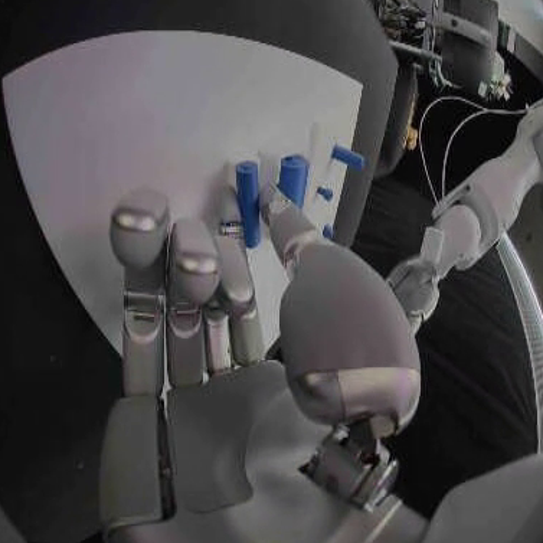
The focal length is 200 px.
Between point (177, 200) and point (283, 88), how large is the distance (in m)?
0.109

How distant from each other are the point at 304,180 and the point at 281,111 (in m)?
0.051

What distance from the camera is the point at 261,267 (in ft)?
0.719

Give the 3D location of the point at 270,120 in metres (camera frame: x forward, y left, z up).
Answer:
(0.133, 0.000, 0.094)

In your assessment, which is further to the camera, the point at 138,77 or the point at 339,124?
the point at 339,124

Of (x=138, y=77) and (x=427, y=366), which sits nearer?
(x=138, y=77)

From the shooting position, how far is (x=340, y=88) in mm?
190

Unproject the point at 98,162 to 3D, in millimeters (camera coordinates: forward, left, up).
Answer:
(61, 79, 39)

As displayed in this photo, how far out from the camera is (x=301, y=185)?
15.0 centimetres

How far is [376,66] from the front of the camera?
26.1 centimetres

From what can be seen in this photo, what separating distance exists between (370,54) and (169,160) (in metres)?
0.361

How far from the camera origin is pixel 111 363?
111 millimetres

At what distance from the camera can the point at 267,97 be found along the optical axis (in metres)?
0.120

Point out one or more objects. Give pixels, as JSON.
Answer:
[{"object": "block", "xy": [251, 202]}]

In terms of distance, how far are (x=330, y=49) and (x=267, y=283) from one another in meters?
0.236

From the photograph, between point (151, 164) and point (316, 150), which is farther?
point (316, 150)

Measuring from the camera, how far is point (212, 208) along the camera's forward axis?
0.131 meters

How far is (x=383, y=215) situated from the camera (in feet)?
5.209
